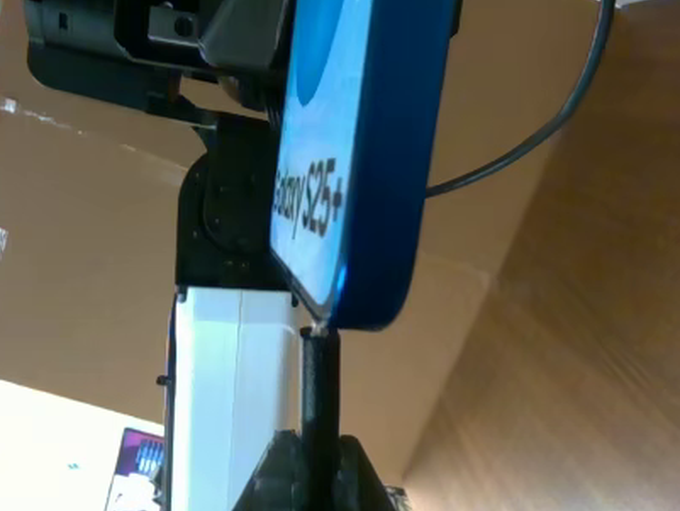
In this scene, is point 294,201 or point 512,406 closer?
point 294,201

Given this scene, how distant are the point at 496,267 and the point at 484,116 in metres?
0.222

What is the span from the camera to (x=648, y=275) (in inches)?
22.31

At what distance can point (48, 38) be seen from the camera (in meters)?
0.222

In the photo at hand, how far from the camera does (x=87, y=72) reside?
9.03 inches

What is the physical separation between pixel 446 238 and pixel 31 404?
2.185 meters

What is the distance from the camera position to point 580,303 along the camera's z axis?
64.9 centimetres

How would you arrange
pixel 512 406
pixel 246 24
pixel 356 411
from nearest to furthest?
pixel 246 24 → pixel 512 406 → pixel 356 411

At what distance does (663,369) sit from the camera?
1.687 ft

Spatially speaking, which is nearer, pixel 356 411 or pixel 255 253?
pixel 255 253

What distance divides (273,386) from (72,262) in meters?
0.606

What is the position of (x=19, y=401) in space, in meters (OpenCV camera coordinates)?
(-1.362, 0.620, 2.285)

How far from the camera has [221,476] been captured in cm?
26.4

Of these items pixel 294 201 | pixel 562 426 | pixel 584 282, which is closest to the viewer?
pixel 294 201

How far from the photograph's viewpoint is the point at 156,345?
792 mm

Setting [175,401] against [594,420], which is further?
[594,420]

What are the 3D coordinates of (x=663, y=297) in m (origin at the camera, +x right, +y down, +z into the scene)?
(0.315, 0.041, 0.540)

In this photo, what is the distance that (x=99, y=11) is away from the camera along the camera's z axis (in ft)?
0.710

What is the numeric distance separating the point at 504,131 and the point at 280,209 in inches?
29.95

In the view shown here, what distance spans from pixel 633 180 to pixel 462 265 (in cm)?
27.1

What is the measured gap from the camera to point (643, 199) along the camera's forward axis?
0.605 metres

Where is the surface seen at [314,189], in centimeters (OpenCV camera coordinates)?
(-0.3, -0.8, 6.9)

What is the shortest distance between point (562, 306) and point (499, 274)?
166 millimetres
